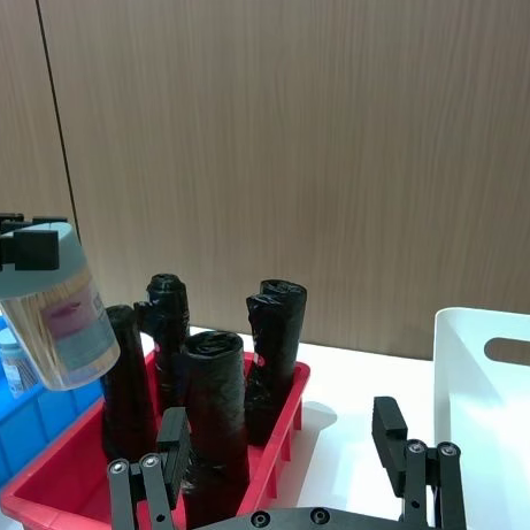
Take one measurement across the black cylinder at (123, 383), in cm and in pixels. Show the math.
True span ≈ 3.8 cm
Edge pixels: (101, 384), (147, 382)
Span in pixels = sqrt((147 - 101)^2 + (384 - 382)^2) = 46 px
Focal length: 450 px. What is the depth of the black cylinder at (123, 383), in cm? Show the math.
Depth = focal length * true span / span in pixels = 450 * 3.8 / 46 = 37.2 cm
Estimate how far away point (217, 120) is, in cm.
58.5
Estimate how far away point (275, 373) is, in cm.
43.9
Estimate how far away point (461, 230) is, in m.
0.542
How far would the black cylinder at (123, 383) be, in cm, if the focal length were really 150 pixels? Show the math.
Depth = focal length * true span / span in pixels = 150 * 3.8 / 46 = 12.4 cm
